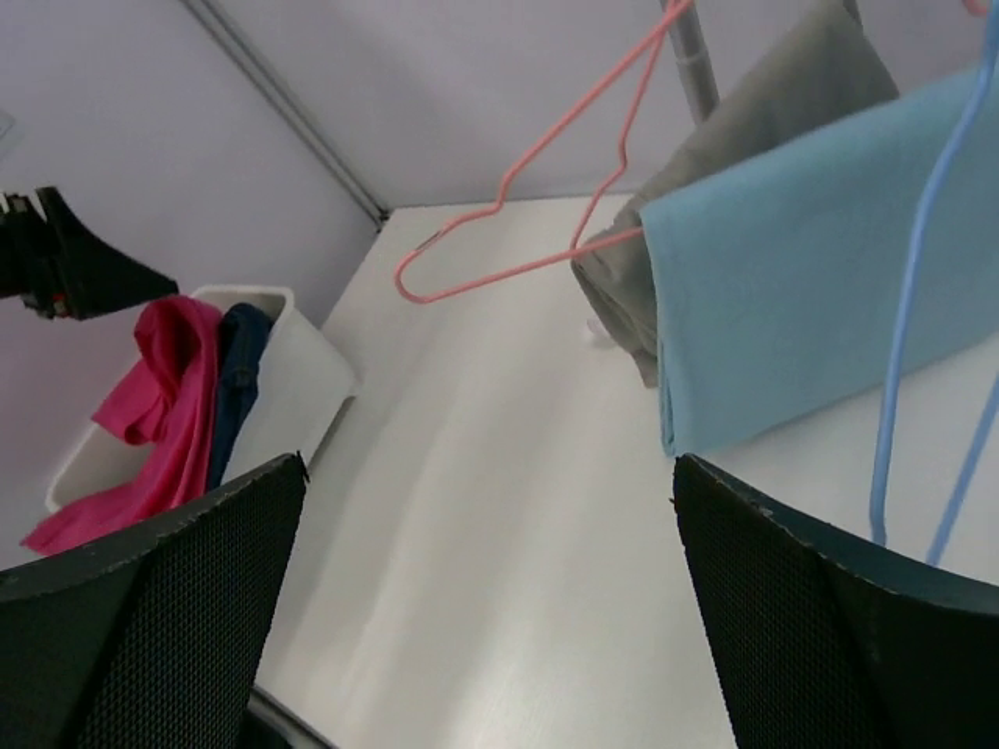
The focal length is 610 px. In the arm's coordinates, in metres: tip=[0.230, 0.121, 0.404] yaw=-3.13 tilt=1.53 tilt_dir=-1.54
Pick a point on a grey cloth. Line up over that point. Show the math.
Grey cloth: pixel (823, 74)
Where the gripper would land: (759, 708)
Offset right in the image ≈ 0.163 m
Offset up in the image ≈ 0.324 m
Image right, in the arm's axes = (cos(yaw), sin(yaw)) = (cos(-3.13), sin(-3.13)) = (-1.000, -0.012)
Image up, in the arm's axes = (-sin(yaw), cos(yaw)) = (0.012, -1.000)
Move = offset right * image right + offset up * image up = 0.163 * (-1.000, -0.012) + 0.324 * (0.012, -1.000) = (-0.159, -0.326) m
Goal = tip + move = (0.230, 0.121) + (-0.159, -0.326) = (0.071, -0.205) m
Distance to move = sqrt((-0.159)^2 + (-0.326)^2) = 0.363 m
Lined up to begin with (within 0.02 m)? 0.363 >= 0.02, so no
